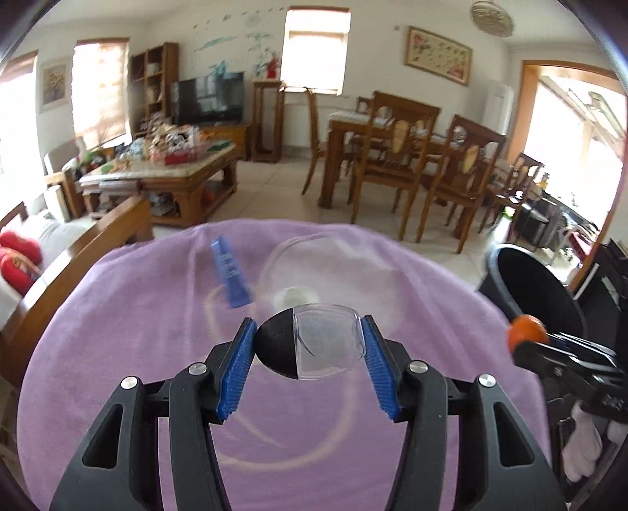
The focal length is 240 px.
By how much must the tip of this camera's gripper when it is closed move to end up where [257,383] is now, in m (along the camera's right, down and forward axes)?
(-0.041, 0.061, 0.041)

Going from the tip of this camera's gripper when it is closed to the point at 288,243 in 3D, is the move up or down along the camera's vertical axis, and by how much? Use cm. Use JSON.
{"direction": "up", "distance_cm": 5.9}

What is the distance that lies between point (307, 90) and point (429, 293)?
1.90 metres

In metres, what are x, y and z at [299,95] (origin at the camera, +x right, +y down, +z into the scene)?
(-0.122, -2.181, 2.617)

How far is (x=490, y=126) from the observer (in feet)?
6.96

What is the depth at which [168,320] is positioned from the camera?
0.21 metres

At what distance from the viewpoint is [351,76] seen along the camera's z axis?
2441mm

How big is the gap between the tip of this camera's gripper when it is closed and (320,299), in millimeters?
116

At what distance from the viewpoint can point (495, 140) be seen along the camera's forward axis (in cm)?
105.1

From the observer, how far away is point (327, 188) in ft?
6.08

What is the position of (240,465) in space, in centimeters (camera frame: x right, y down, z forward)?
(-4.7, 13.9, 11.8)

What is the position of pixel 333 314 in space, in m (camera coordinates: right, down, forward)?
(0.010, 0.022, 0.103)

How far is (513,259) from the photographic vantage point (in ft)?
1.17

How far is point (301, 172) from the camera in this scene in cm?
258.5

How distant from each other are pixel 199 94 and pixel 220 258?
3.51 meters

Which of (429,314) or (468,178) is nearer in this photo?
(429,314)

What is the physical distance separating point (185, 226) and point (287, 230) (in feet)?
4.83

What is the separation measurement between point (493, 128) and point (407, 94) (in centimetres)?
125.0

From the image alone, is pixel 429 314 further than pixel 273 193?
No

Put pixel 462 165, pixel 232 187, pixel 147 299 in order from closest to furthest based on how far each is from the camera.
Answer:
pixel 147 299 < pixel 462 165 < pixel 232 187

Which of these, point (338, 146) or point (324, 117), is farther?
point (324, 117)

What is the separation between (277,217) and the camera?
5.817 feet

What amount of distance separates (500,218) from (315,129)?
2497 mm

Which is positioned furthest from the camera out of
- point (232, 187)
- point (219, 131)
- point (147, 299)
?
point (219, 131)

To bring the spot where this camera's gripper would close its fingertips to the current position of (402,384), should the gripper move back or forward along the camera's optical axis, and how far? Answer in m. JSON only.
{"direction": "back", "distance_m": 0.066}

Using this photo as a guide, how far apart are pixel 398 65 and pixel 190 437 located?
360.4 cm

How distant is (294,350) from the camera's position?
0.308 ft
